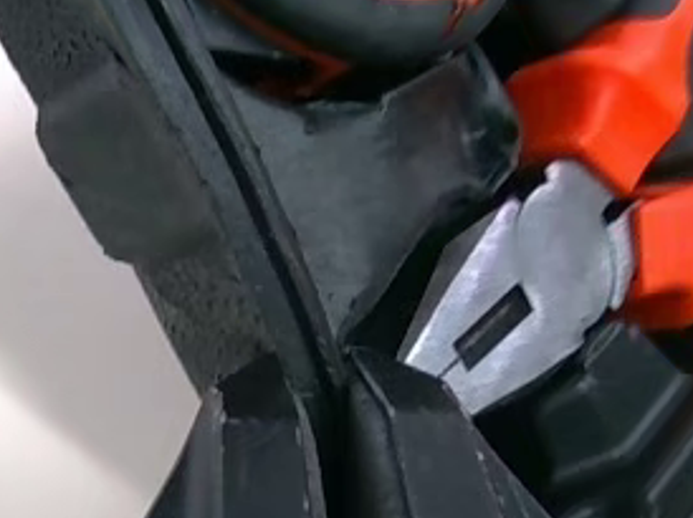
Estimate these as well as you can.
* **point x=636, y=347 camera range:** 13.3 cm
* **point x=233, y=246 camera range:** 9.1 cm
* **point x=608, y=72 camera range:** 13.8 cm
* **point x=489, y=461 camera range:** 7.8 cm
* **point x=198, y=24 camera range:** 9.9 cm
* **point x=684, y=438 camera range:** 13.1 cm
